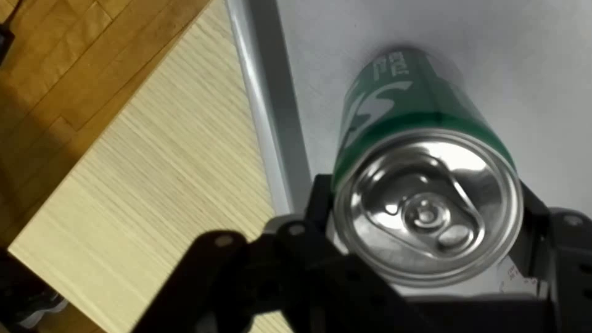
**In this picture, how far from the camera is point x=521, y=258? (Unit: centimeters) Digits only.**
13.8

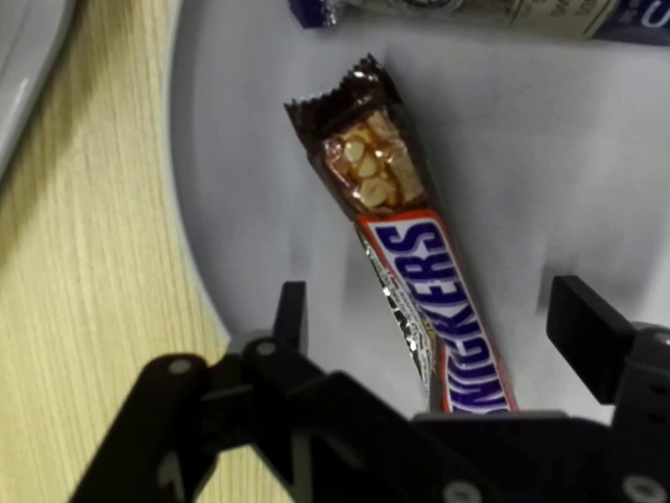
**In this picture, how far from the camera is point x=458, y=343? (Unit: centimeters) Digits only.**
15.0

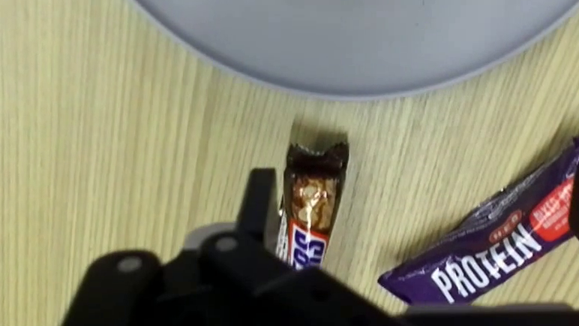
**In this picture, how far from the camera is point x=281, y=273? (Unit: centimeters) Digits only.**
10.2

